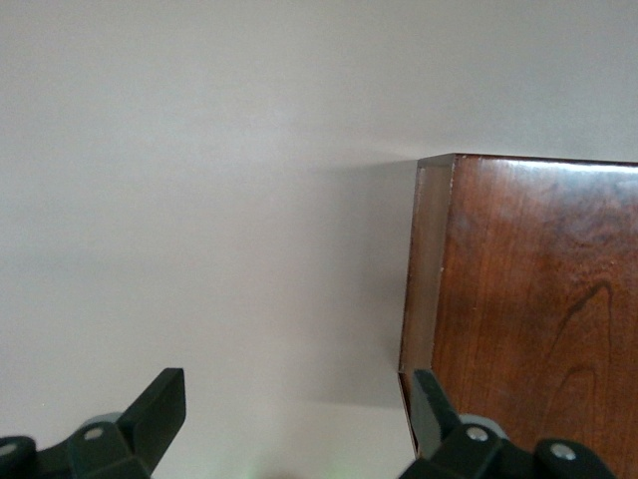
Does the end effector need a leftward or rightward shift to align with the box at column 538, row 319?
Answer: Right
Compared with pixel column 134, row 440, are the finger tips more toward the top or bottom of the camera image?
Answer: Top
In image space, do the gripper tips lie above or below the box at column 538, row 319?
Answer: Below
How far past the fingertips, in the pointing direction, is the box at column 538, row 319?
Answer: About 22.2 centimeters
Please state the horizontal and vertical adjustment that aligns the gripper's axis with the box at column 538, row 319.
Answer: 22.9 centimeters right, 3.4 centimeters down
